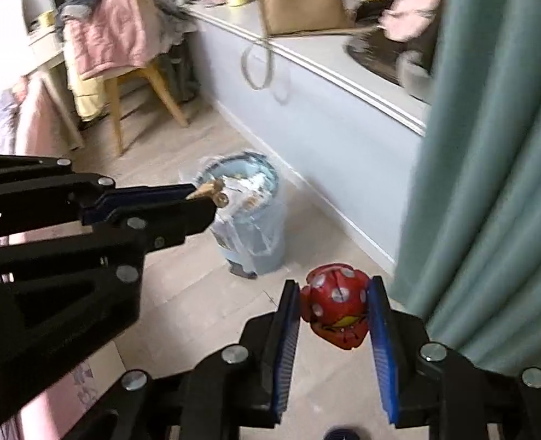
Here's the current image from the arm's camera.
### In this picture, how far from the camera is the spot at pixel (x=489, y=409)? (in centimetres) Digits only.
5.5

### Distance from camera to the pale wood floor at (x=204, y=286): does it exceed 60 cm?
Yes.

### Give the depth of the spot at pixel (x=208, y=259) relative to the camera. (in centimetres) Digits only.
115.1

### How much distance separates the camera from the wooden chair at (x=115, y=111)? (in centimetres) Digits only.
150.4

